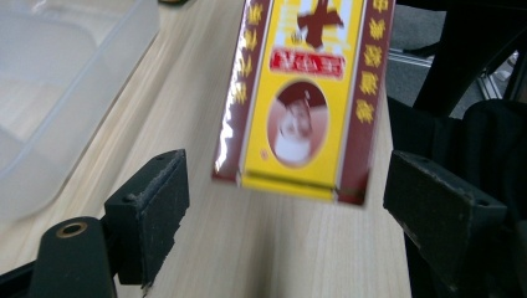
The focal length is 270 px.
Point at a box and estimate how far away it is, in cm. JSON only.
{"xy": [295, 142], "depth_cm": 10.3}
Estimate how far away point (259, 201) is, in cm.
18.3
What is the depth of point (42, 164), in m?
0.146
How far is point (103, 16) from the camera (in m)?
0.277
